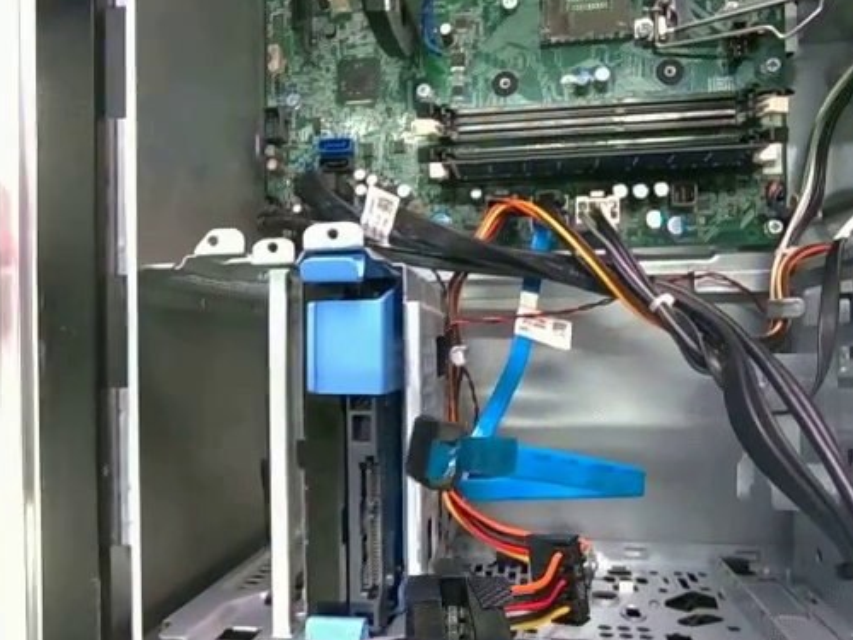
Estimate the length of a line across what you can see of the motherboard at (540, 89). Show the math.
Actual size ≈ 24.2 cm
Opposite edges: (268, 89), (785, 89)
Size in the image = 785 − 268 = 517 px
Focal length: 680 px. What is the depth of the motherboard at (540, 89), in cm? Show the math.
Depth = focal length × actual size / size in the image = 680 × 24.2 / 517 = 31.8 cm
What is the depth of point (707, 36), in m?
0.30
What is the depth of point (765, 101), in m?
0.28
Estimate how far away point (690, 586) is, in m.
0.29
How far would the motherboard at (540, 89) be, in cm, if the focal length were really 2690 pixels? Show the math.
Depth = focal length × actual size / size in the image = 2690 × 24.2 / 517 = 125.9 cm
